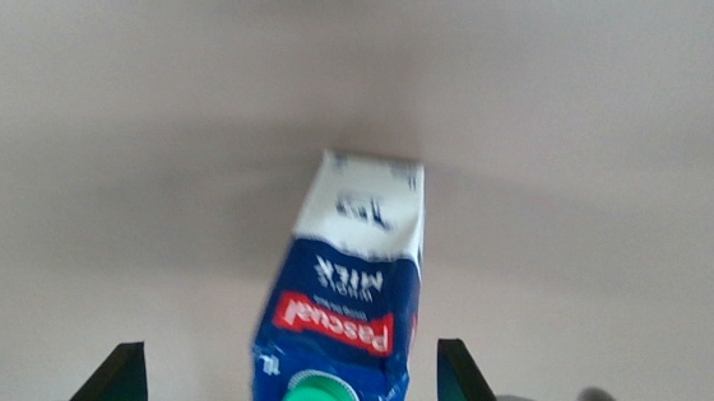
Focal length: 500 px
[INFO] gap fingertips the carton at 341,345: 2.7 inches
